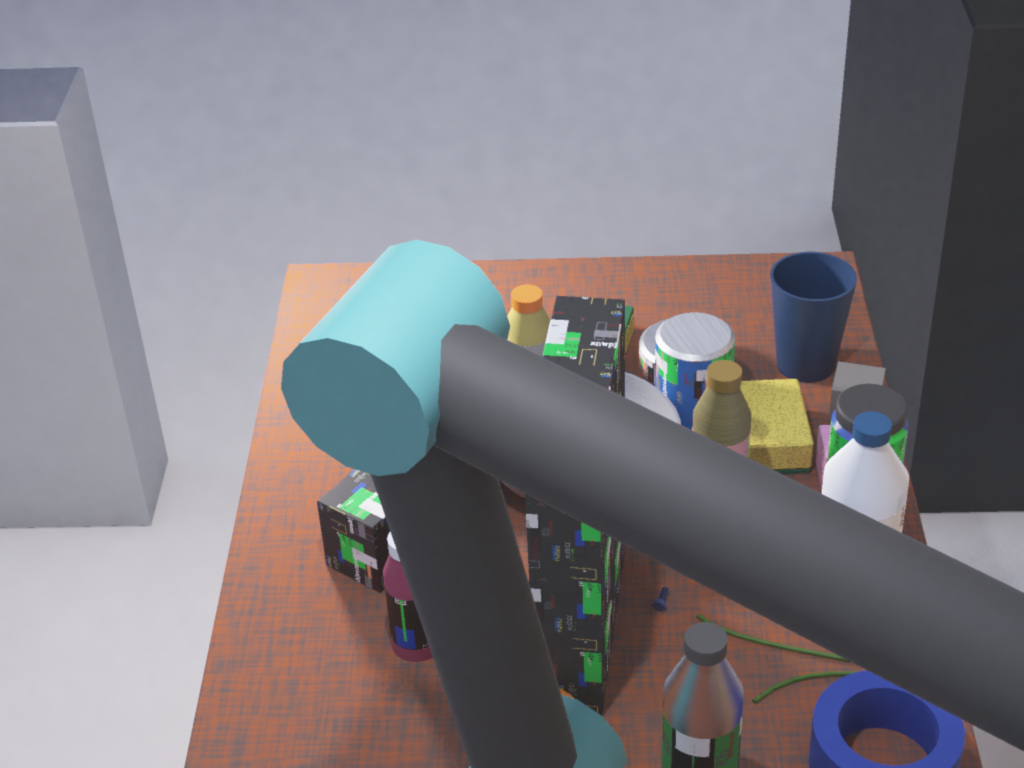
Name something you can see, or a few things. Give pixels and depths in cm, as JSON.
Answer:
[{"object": "sponge", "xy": [779, 425], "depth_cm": 160.1}, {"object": "bottle", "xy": [702, 704], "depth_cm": 120.8}]

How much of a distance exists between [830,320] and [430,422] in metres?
0.799

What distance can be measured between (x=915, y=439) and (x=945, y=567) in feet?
5.472

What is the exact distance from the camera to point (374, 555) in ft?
4.836

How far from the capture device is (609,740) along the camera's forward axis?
3.895 feet

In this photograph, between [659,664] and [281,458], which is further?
[281,458]

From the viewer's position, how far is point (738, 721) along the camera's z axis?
1231mm

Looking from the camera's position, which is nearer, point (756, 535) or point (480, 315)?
point (756, 535)

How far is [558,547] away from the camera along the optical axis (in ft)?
4.170

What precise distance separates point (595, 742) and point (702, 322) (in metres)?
0.543

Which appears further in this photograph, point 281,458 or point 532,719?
point 281,458

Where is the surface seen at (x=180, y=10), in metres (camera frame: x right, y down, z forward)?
(-0.782, -0.881, 4.035)

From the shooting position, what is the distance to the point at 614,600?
143.7 cm

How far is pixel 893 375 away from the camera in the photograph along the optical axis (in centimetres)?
266.1

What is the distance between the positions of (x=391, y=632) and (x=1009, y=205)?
3.926 feet

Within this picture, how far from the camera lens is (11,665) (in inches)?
95.58

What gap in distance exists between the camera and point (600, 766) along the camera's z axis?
1.173 m

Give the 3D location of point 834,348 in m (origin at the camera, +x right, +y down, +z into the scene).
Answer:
(0.318, -0.035, 1.686)
